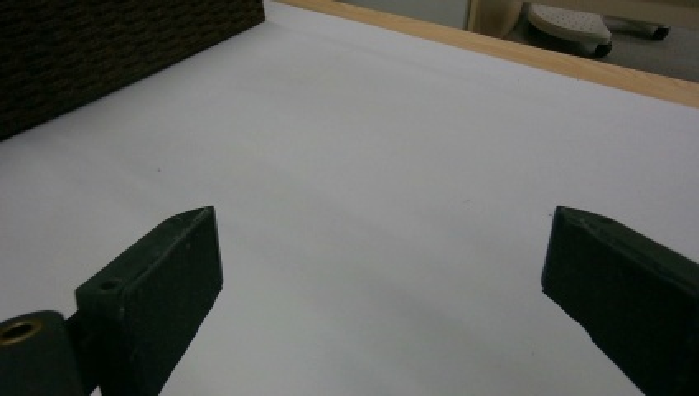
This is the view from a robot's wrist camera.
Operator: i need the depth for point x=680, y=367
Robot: Approximately 0.063 metres.
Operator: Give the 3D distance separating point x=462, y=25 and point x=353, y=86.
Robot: Roughly 1.226 metres.
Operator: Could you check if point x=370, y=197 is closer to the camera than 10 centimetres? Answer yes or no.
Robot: No.
